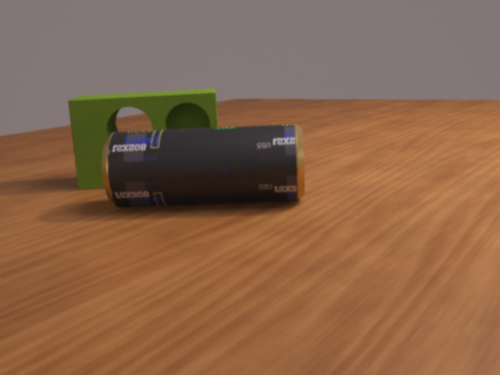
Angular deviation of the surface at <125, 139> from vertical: 61 degrees
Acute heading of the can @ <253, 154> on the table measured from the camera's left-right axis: 2 degrees
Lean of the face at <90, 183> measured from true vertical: 0 degrees
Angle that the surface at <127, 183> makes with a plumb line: 11 degrees
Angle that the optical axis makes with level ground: 13 degrees
